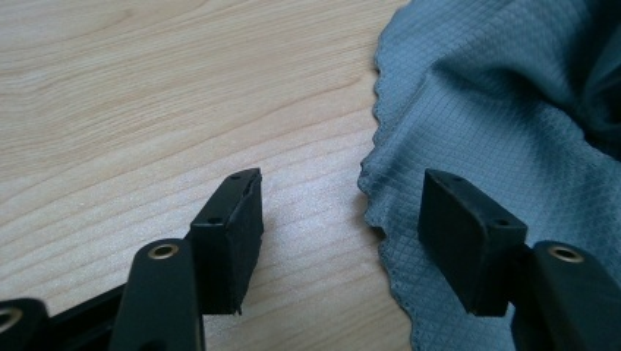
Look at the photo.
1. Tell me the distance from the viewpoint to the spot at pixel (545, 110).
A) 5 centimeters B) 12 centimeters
B
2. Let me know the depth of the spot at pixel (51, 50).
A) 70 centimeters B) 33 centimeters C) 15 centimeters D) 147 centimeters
C
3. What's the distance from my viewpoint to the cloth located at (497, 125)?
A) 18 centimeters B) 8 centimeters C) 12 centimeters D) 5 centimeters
C
